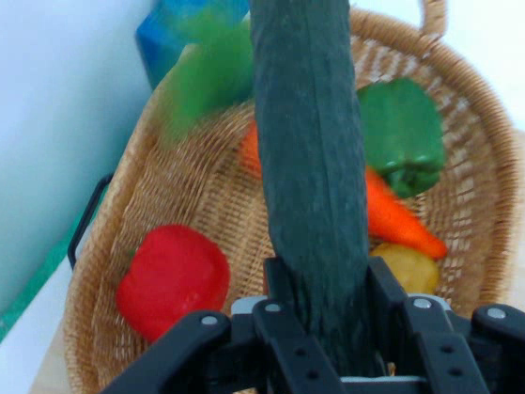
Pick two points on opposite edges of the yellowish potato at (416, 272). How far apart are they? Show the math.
Physical size ≈ 4.6 cm
Opposite edges: (388, 242), (434, 291)
Apparent size = sqrt((434 - 388)^2 + (291 - 242)^2) = 67 px
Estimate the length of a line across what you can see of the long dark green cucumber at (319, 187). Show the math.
Physical size ≈ 3.0 cm
Opposite edges: (263, 192), (364, 183)
Apparent size = sqrt((364 - 263)^2 + (192 - 183)^2) = 101 px
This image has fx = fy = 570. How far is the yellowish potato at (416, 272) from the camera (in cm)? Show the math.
Depth = focal length * physical size / apparent size = 570 * 4.6 / 67 = 39.1 cm
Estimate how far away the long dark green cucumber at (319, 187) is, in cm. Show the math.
Depth = focal length * physical size / apparent size = 570 * 3.0 / 101 = 16.9 cm
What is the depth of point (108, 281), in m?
0.394
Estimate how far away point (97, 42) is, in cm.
50.1
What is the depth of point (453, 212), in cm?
43.0
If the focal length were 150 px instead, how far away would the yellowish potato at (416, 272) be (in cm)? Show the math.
Depth = focal length * physical size / apparent size = 150 * 4.6 / 67 = 10.3 cm
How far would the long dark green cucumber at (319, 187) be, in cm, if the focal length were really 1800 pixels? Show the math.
Depth = focal length * physical size / apparent size = 1800 * 3.0 / 101 = 53.5 cm
